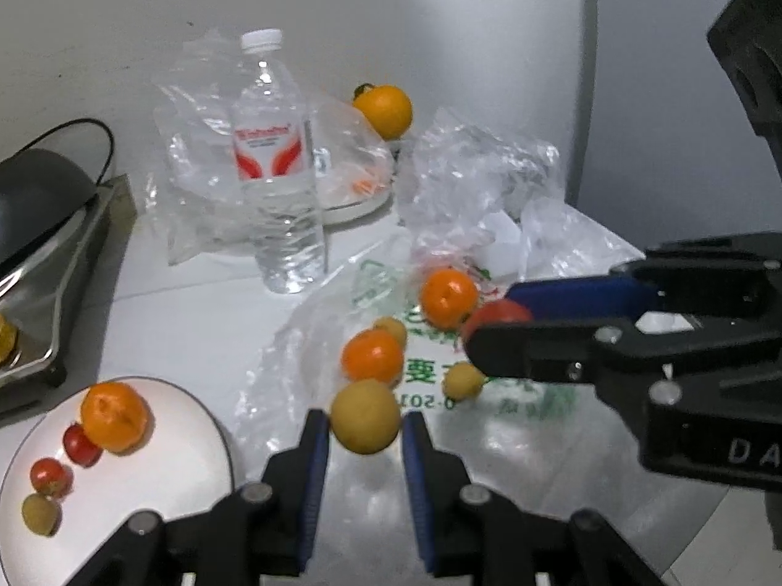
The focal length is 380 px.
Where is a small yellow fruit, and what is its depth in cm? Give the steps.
Location: (363, 410)
Edge pixels: (365, 380), (365, 454)
Apparent size = 454 - 380 = 74 px
Real size ~ 2.5 cm
Depth = focal length * real size / apparent size = 380 * 2.5 / 74 = 12.8 cm
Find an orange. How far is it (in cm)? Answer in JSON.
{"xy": [112, 410], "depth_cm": 18.7}
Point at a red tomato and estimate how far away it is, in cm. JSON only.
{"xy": [78, 446], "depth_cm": 18.3}
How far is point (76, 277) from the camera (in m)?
0.30
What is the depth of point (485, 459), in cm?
20.4
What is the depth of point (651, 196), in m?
0.47
